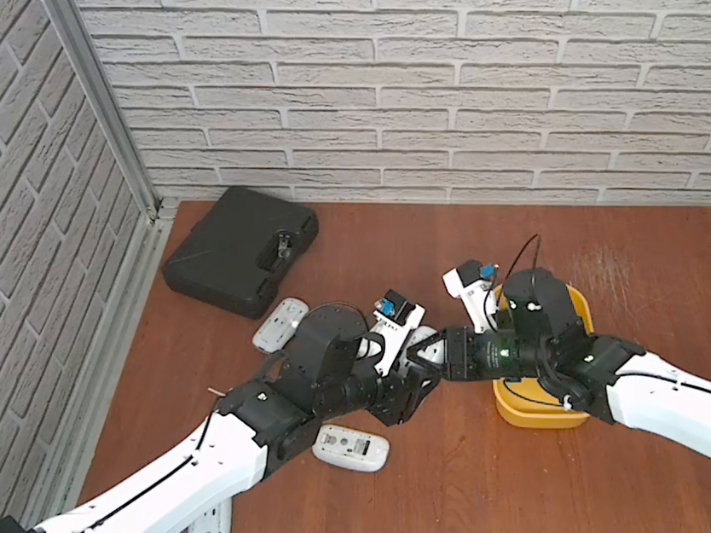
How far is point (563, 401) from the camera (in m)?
0.632
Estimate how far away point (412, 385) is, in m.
0.703
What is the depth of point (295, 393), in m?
0.613
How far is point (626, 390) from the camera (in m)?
0.584
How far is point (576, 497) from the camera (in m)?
0.877
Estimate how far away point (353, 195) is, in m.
1.261
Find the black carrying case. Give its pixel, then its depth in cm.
(234, 257), 107.0 cm
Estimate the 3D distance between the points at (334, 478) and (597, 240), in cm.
65.4
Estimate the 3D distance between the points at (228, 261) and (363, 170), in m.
0.322
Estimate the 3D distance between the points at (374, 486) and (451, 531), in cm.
12.3
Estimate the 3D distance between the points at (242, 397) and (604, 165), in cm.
87.2
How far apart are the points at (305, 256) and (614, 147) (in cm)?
61.3
